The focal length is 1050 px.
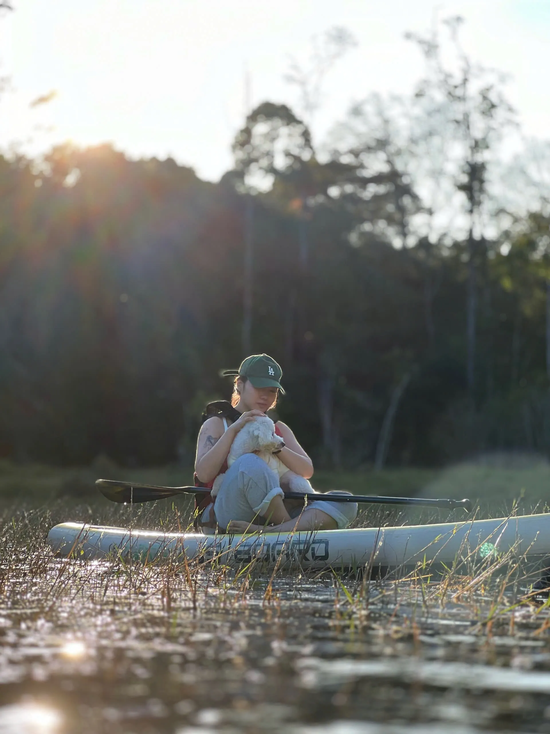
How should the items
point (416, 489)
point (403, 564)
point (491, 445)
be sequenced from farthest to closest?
point (491, 445) → point (416, 489) → point (403, 564)

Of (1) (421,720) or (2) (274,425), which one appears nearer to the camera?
(1) (421,720)

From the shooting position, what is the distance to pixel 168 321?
29.4 m

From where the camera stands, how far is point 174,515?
7273 mm

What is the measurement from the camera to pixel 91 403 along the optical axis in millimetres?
27984

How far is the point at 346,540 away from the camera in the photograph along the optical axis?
554 centimetres

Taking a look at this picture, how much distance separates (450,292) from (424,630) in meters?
30.1

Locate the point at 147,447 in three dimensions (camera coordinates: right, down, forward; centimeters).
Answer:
(-349, 220, 2881)

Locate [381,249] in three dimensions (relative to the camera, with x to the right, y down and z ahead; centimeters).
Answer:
(341, -374, 3353)

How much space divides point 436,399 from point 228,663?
27.1 metres

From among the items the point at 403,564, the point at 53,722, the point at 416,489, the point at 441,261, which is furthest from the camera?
the point at 441,261

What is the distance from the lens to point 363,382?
30.7m

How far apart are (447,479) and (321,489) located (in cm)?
362

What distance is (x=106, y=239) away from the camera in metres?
27.9

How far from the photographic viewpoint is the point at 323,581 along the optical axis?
5.34 metres

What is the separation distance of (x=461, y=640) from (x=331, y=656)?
0.57 metres

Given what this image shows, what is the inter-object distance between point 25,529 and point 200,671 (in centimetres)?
446

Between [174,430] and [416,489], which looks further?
[174,430]

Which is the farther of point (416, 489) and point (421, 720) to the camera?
point (416, 489)

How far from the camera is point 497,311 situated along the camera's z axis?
32.7m

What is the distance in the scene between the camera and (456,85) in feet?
91.8

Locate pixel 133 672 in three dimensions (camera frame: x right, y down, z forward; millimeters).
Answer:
(-401, 868, 2984)

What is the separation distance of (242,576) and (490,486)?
13.2m
